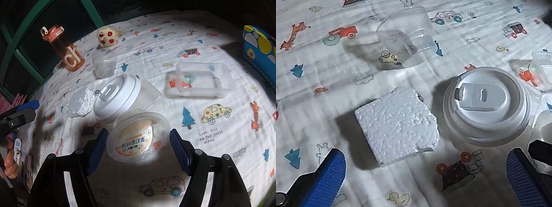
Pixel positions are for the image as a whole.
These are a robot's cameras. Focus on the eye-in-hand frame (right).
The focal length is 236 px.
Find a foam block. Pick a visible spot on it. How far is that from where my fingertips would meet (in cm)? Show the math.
Where the fingertips would meet: at (423, 150), depth ≈ 13.1 cm
Foam block: at (398, 127), depth ≈ 20.2 cm
Forward = object depth - fingertip depth = 20.2 - 13.1 = 7.1 cm
Right of the fingertips ≈ -2.2 cm
Down from the fingertips ≈ -0.1 cm
Distance = √(forward² + right² + down²) = √(7.1² + (-2.2)² + (-0.1)²) = 7.4 cm
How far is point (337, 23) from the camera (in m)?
0.295
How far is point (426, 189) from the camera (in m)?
0.197
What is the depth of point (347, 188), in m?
0.184
